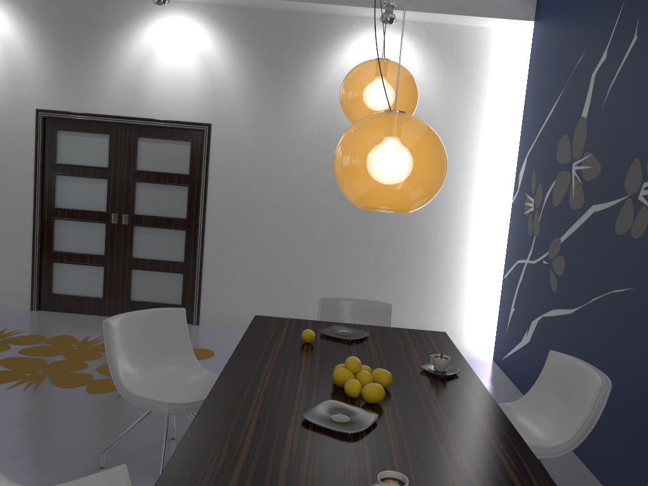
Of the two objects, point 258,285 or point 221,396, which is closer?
point 221,396

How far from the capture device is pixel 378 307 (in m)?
3.87

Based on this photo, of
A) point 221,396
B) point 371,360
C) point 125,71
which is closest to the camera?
point 221,396

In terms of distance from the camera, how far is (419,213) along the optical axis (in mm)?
5642

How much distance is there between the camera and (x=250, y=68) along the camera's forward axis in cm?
552

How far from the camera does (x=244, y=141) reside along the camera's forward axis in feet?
18.4

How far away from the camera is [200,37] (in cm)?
549

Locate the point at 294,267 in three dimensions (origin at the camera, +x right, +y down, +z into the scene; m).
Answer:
(-0.30, 0.25, 5.73)

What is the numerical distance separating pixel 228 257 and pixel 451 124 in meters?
2.60

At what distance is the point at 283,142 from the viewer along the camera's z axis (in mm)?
5591

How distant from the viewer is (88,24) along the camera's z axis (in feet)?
18.1

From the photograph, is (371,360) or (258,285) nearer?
(371,360)

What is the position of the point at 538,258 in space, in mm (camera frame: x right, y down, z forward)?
(1728, 125, 4515)

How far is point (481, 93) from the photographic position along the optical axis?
5.50 metres

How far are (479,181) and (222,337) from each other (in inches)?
117

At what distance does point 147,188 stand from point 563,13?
4.10 metres

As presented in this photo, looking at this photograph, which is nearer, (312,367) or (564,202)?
(312,367)

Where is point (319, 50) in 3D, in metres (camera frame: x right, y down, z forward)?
(-0.04, -1.88, 5.48)

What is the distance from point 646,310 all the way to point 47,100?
5.47m

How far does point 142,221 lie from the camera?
573 cm

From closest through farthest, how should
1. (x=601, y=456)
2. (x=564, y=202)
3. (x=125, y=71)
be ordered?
(x=601, y=456)
(x=564, y=202)
(x=125, y=71)

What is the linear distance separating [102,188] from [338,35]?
283 cm

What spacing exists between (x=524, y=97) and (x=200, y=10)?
3.27 m
